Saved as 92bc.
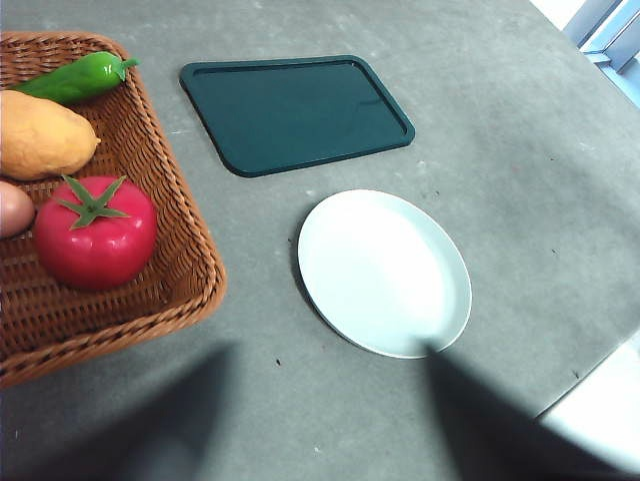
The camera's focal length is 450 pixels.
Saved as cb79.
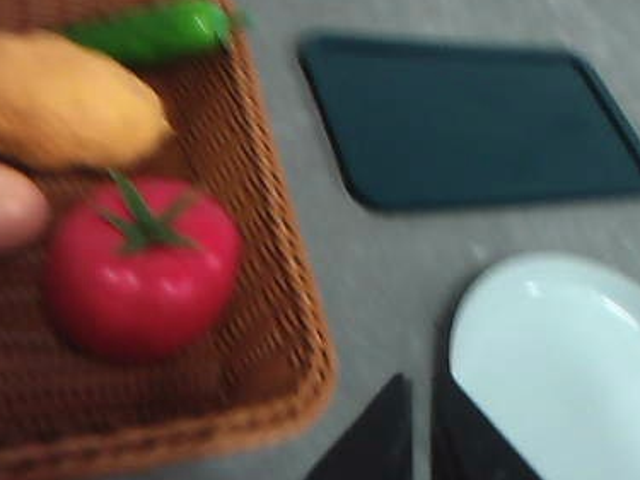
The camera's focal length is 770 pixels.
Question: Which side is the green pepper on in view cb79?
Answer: left

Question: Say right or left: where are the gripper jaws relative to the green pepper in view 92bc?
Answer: right

